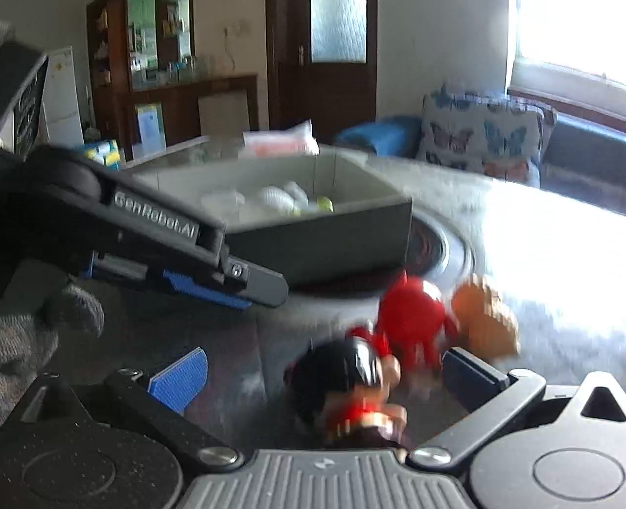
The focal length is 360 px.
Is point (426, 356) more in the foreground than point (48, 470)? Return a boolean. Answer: False
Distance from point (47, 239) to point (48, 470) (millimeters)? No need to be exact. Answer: Roughly 120mm.
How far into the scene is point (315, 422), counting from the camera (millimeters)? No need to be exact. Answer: Roughly 195mm.
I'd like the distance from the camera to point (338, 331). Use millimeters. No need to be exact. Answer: Roughly 293mm.
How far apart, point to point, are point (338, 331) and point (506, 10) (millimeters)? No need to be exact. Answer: Roughly 2106mm.
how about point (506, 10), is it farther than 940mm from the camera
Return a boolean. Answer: True
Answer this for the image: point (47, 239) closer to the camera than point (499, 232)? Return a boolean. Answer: True
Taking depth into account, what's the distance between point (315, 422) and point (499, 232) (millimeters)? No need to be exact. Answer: Roughly 374mm.
